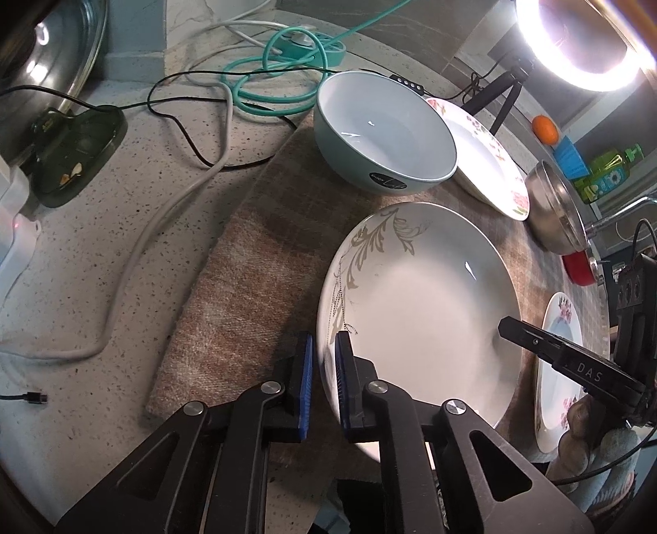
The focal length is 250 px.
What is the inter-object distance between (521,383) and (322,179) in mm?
279

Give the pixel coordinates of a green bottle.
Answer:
(608, 172)

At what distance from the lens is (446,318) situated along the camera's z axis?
177 mm

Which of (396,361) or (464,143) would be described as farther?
(464,143)

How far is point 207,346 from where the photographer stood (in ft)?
0.41

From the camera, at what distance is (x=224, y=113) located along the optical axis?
21.2 cm

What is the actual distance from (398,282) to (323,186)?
8.8 cm

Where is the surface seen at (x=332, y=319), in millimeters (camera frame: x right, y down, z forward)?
(5, 25, 136)

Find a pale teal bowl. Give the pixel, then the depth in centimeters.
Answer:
(385, 135), 17.9 centimeters

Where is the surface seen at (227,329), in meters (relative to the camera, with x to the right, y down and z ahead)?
(-0.054, 0.032, 0.132)

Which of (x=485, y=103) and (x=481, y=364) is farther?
(x=485, y=103)

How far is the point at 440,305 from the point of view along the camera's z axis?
17.9 centimetres

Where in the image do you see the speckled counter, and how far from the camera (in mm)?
(122, 231), 151 mm

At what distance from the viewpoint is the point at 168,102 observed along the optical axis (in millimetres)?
197

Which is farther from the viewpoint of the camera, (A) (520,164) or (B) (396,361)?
(A) (520,164)

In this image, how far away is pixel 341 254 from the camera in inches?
5.29

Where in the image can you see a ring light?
(583, 45)

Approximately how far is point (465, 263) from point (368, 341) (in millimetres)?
108

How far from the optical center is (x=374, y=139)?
17.5cm

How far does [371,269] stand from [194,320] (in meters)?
0.11

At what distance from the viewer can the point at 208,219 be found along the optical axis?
0.576ft
